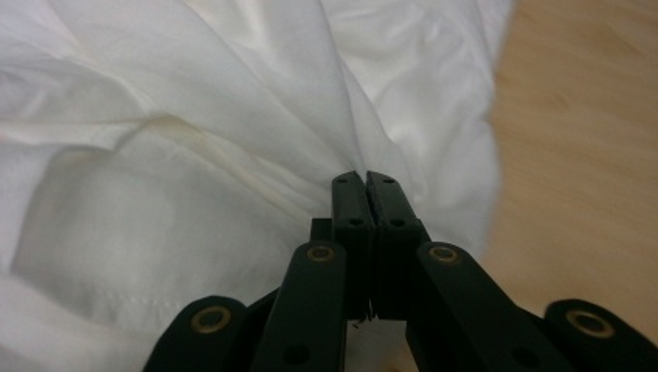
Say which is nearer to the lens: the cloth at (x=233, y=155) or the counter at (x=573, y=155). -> cloth
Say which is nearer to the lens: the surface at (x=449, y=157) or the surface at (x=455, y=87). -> surface at (x=449, y=157)
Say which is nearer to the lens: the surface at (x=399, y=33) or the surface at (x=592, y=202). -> surface at (x=592, y=202)
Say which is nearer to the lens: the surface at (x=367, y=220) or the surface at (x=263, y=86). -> surface at (x=367, y=220)
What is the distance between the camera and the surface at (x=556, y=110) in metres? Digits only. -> 0.171
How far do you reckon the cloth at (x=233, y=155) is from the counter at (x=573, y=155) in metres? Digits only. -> 0.158
